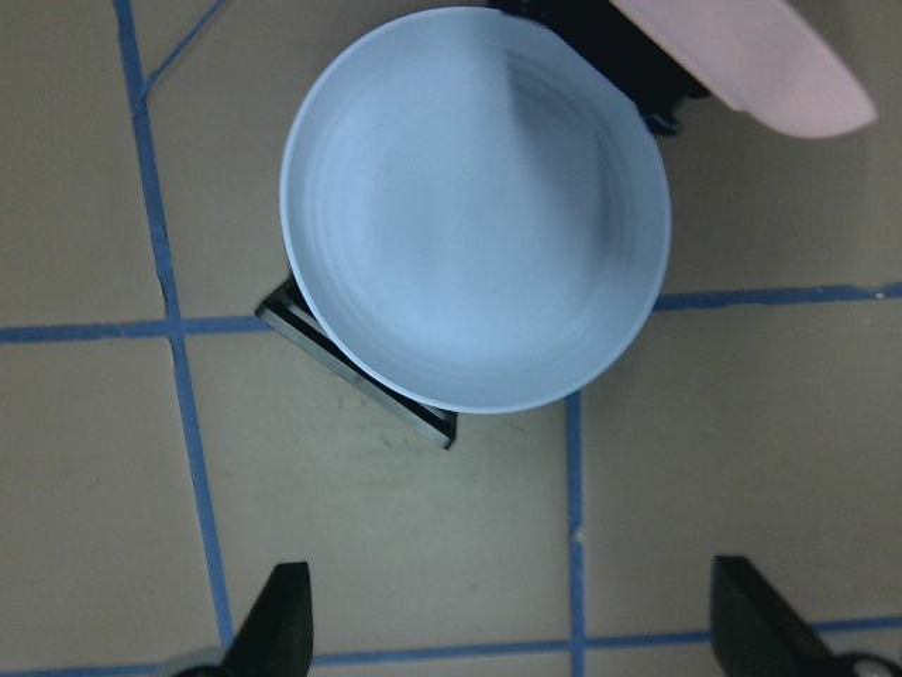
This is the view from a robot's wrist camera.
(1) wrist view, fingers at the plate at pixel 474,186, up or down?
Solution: up
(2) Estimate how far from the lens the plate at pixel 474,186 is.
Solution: about 14.4 inches
